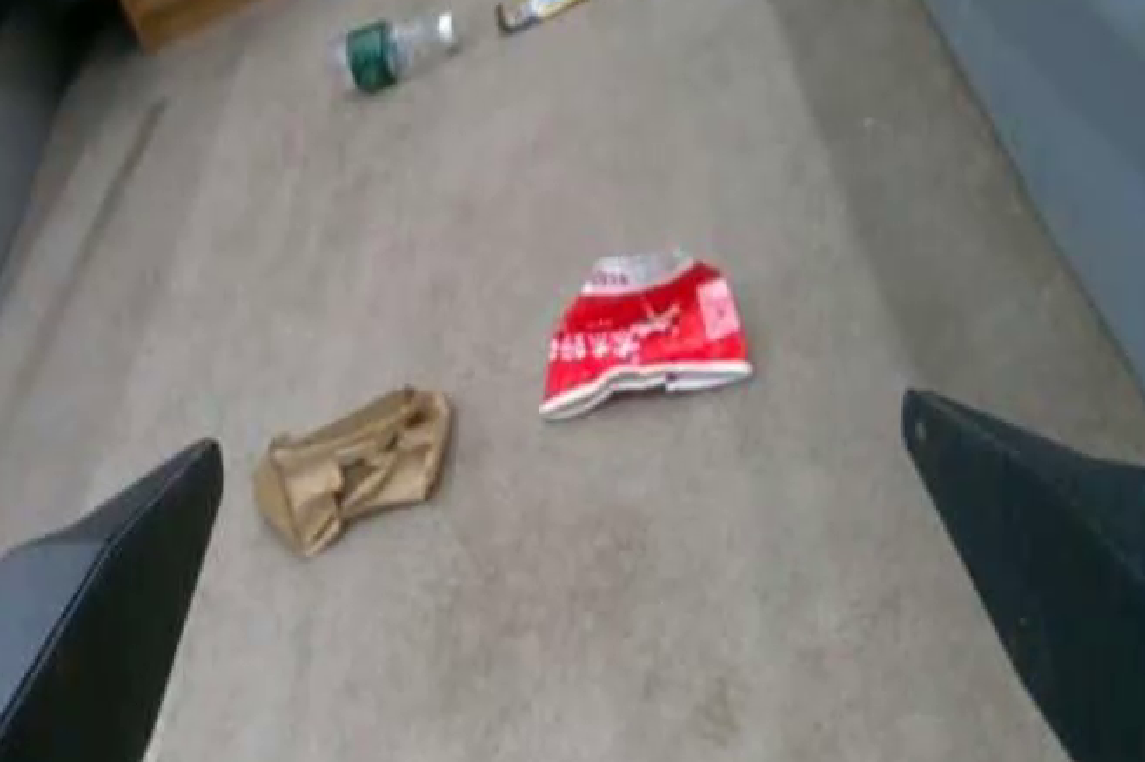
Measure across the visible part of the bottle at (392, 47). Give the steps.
Physical span ≈ 16.0 cm
Opposite edges: (341, 72), (452, 20)
Span in the image = √((452 − 341)² + (72 − 20)²) = 123 px
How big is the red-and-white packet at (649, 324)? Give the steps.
Physical span ≈ 14.8 cm
Opposite edges: (551, 345), (735, 307)
Span in the image = √((735 − 551)² + (345 − 307)²) = 188 px
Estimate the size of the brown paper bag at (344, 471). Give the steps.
Physical span ≈ 17.1 cm
Opposite edges: (262, 513), (450, 418)
Span in the image = √((450 − 262)² + (513 − 418)²) = 211 px
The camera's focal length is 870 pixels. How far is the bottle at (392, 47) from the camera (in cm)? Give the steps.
Depth = focal length × physical span ÷ span in the image = 870 × 16.0 ÷ 123 = 113.2 cm
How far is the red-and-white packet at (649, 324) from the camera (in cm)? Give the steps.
Depth = focal length × physical span ÷ span in the image = 870 × 14.8 ÷ 188 = 68.5 cm
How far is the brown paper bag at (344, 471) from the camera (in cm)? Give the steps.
Depth = focal length × physical span ÷ span in the image = 870 × 17.1 ÷ 211 = 70.5 cm
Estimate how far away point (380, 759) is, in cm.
57.5
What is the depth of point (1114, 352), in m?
0.55
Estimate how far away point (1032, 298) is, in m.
0.60
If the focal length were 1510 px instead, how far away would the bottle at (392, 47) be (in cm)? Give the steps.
Depth = focal length × physical span ÷ span in the image = 1510 × 16.0 ÷ 123 = 196.4 cm
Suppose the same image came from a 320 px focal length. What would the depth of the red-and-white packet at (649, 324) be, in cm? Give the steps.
Depth = focal length × physical span ÷ span in the image = 320 × 14.8 ÷ 188 = 25.2 cm
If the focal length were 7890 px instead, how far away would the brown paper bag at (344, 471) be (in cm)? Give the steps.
Depth = focal length × physical span ÷ span in the image = 7890 × 17.1 ÷ 211 = 639.4 cm
